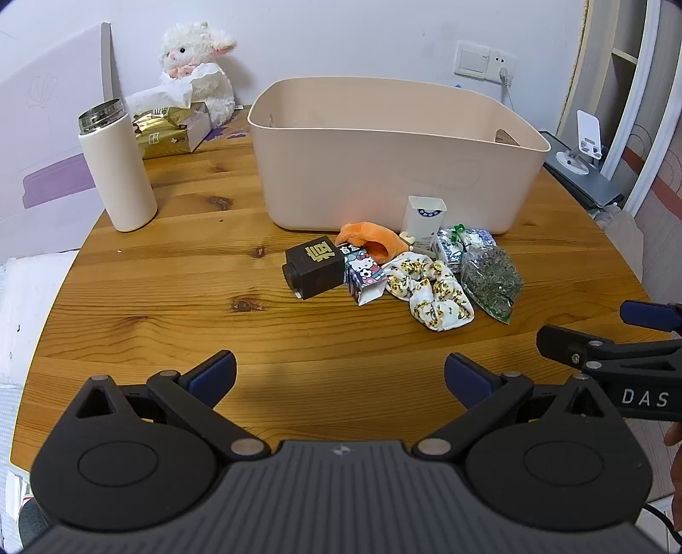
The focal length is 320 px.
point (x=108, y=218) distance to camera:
0.340 metres
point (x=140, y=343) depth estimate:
0.226 metres
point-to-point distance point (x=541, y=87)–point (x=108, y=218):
1.028 metres
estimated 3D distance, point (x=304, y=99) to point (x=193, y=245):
0.238 metres
